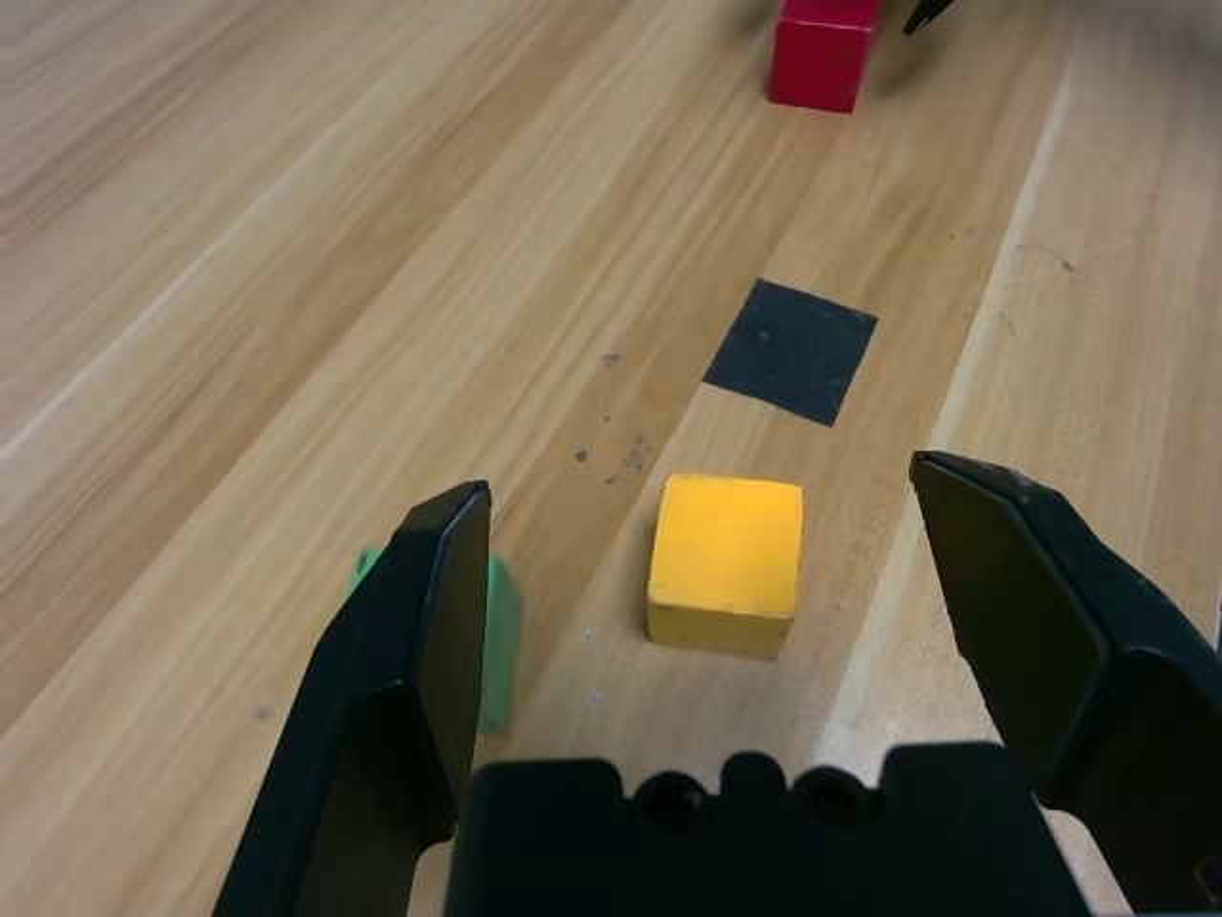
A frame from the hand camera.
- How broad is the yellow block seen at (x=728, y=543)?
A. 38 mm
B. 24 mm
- A
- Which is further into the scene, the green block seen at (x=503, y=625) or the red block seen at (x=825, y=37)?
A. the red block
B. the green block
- A
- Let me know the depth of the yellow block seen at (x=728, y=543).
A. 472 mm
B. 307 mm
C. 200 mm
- C
